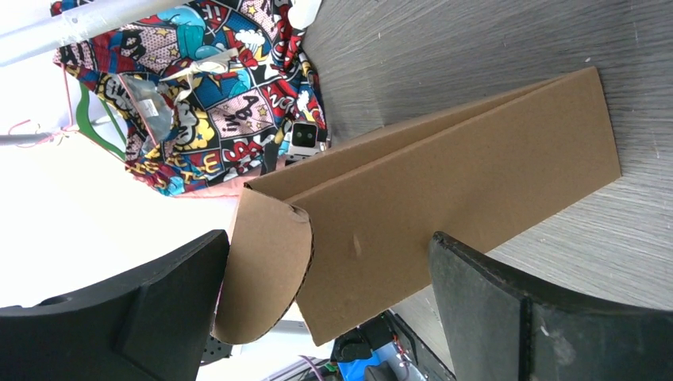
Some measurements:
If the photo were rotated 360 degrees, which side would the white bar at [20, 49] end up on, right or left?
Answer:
left
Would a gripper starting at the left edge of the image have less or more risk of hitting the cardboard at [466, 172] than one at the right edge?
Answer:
less
